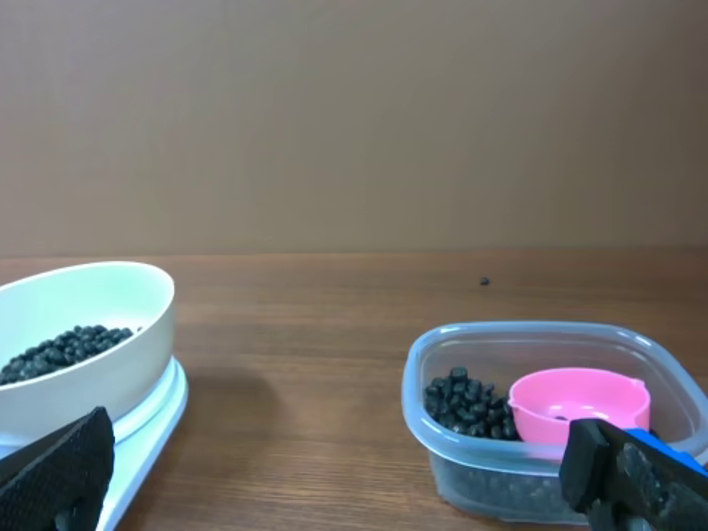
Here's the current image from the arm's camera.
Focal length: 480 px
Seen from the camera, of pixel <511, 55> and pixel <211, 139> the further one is pixel <211, 139>.
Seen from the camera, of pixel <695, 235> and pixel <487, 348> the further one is pixel <695, 235>.
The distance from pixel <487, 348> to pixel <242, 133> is 41.3 cm.
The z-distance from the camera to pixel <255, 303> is 53.2 cm.
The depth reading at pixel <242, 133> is 59.2 cm.
